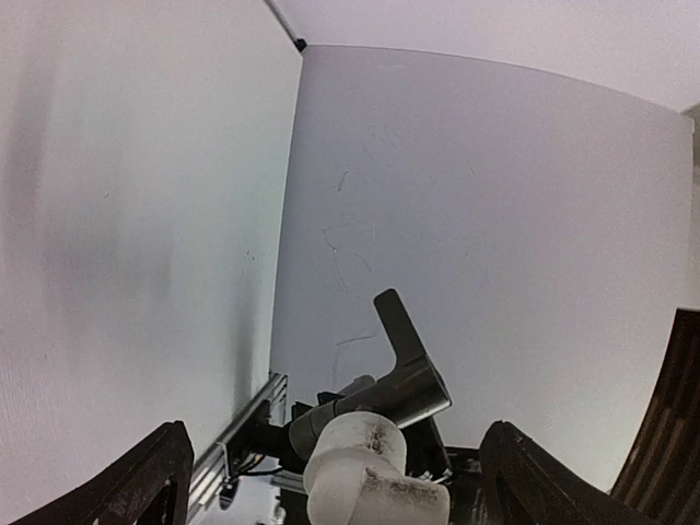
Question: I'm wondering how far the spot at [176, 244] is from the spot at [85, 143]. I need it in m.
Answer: 0.173

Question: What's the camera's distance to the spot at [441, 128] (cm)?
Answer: 70.6

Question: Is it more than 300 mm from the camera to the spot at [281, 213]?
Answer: yep

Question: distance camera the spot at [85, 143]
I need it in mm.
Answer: 233

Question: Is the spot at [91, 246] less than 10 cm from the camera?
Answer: nope

